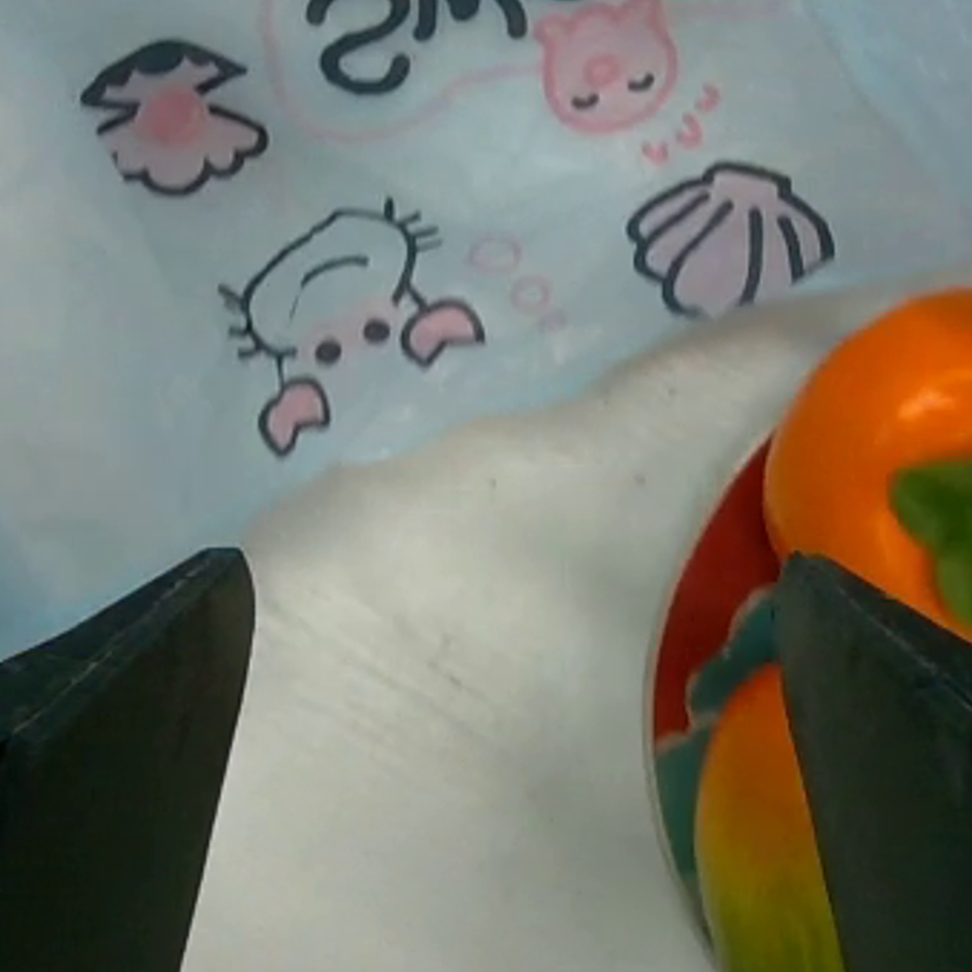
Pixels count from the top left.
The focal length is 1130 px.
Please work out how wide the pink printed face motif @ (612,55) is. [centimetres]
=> My estimate is 3.6 cm.
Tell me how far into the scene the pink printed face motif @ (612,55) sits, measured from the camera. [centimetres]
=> About 29.6 cm.
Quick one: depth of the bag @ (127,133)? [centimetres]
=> It's roughly 30.0 cm from the lens.
